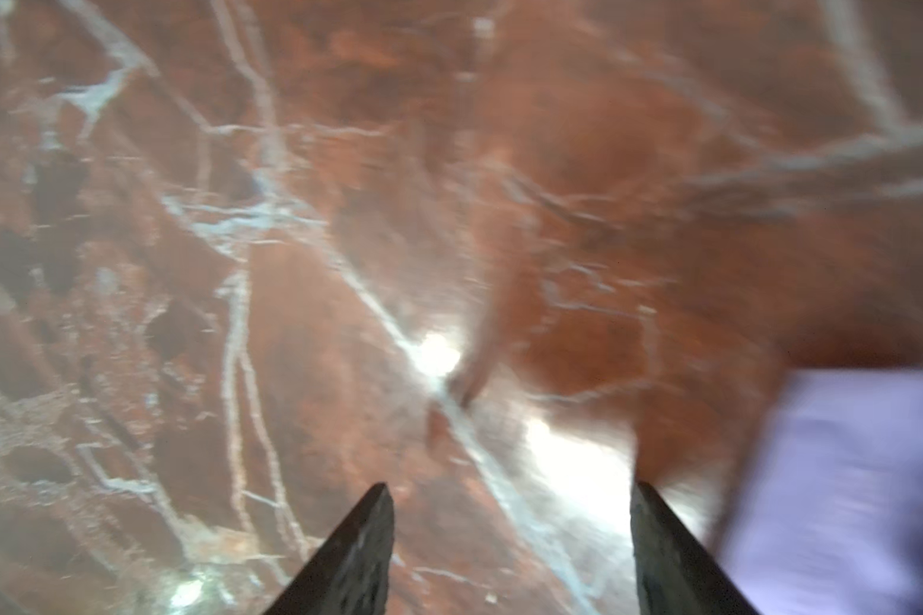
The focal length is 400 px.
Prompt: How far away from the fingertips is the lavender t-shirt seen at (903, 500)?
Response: 82 mm

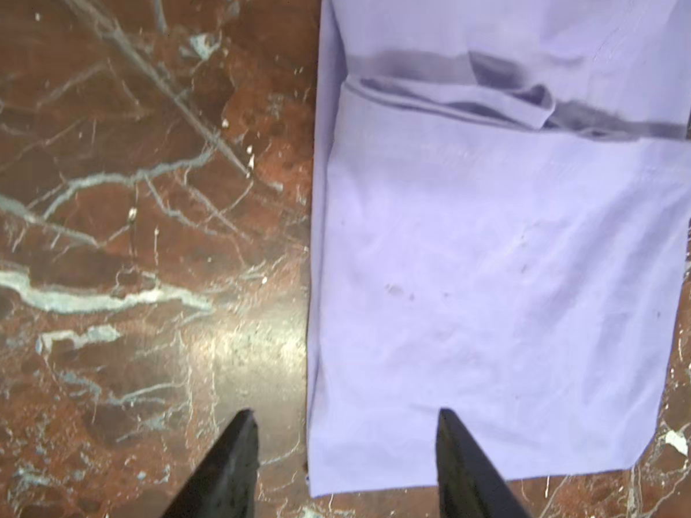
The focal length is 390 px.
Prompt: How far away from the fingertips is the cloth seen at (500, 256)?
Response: 140 mm

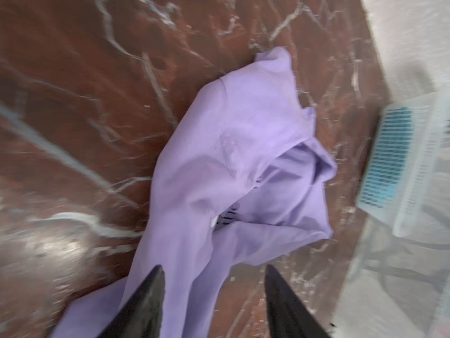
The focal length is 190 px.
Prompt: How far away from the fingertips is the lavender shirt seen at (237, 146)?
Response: 128 mm

